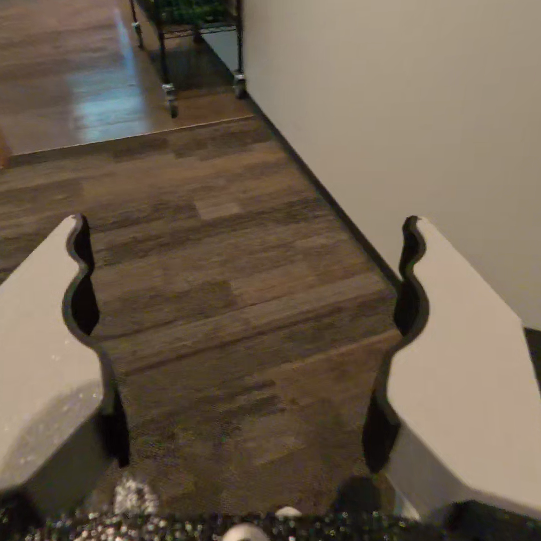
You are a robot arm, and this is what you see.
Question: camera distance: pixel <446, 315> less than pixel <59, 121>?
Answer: Yes.

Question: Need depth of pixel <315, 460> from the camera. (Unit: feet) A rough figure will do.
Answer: 4

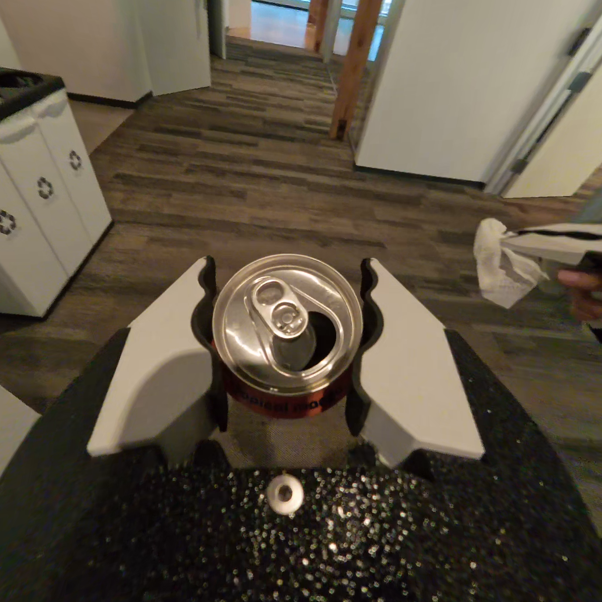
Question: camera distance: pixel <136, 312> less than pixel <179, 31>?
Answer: Yes.

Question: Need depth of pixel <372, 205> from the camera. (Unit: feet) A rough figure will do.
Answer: 8

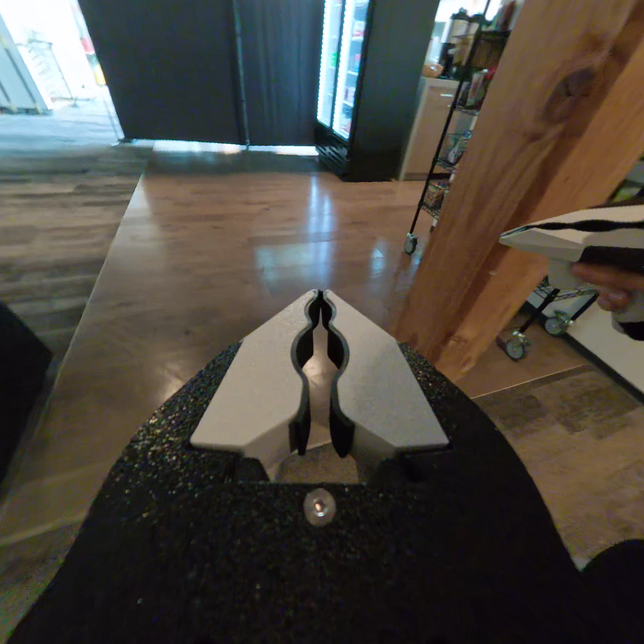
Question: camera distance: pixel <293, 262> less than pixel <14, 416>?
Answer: No.

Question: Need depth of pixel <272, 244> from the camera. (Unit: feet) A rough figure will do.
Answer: 8

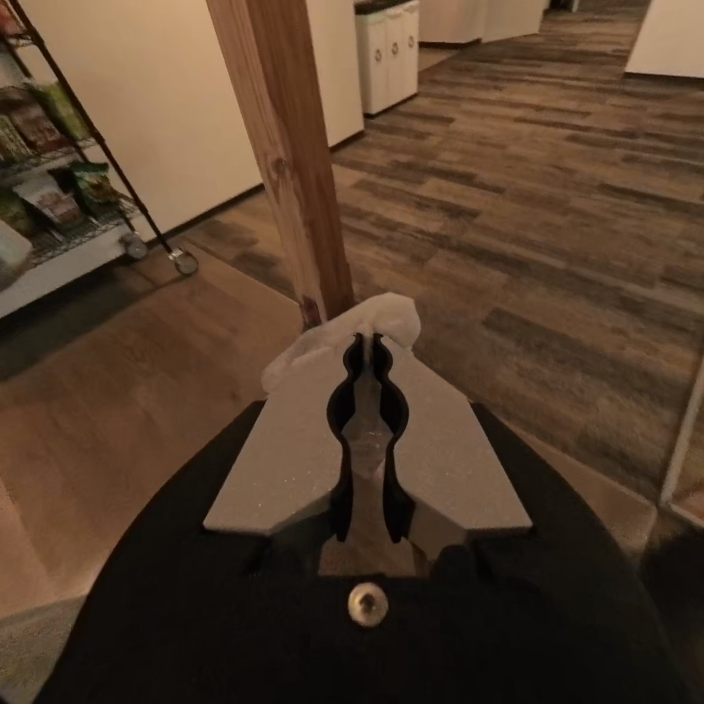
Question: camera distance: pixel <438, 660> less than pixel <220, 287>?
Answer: Yes.

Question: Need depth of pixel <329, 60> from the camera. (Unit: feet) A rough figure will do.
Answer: 9

